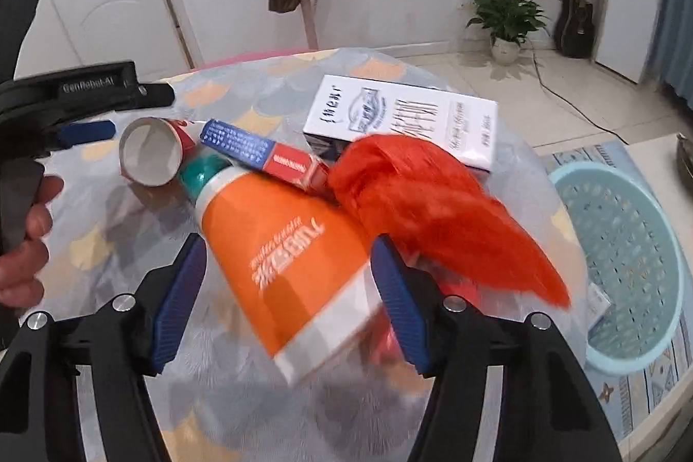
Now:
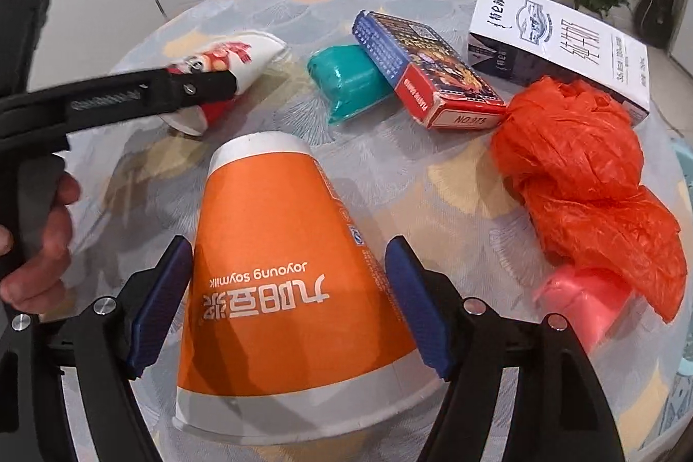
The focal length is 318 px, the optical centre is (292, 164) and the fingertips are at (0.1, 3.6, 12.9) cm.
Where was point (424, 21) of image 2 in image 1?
[286, 116]
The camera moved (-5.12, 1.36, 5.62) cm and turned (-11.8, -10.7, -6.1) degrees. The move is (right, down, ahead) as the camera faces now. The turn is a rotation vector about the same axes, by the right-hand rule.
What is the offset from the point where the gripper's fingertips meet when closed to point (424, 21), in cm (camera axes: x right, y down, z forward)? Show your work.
In image 1: (286, 116)
Lens distortion: too large to triangulate
Depth by eye ≈ 22.4 cm
Right of the camera ≈ 10.8 cm
Down from the camera ≈ -11.6 cm
From the fingertips = (right, down, depth) - fingertips = (10.8, -11.6, 22.4) - (0.1, 3.6, 12.9) = (10.7, -15.2, 9.5) cm
Would the fingertips close on that exact spot? no
